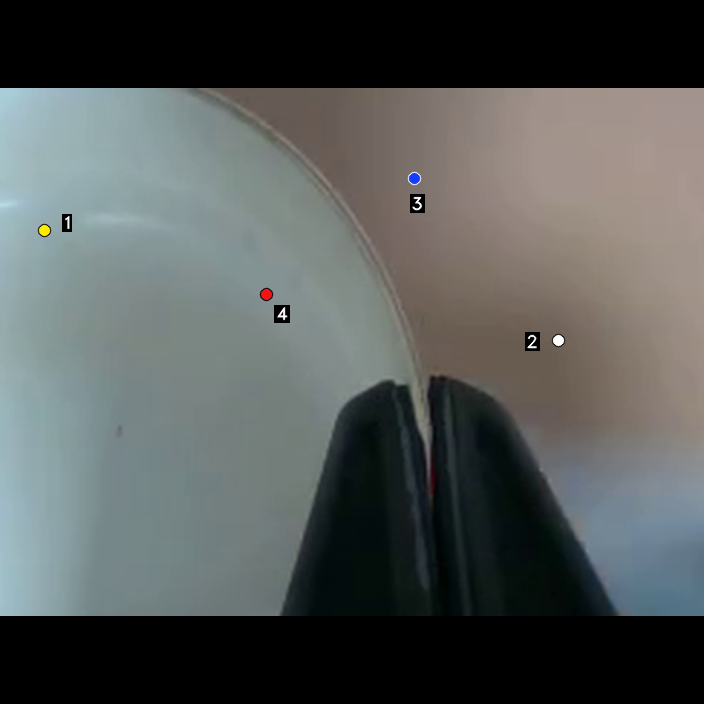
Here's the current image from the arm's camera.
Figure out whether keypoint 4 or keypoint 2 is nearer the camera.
Keypoint 4 sits closer.
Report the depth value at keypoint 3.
Close to 24.1 centimetres.
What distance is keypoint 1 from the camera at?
I'd estimate 17.6 centimetres.
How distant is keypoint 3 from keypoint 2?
I get 5.7 centimetres.
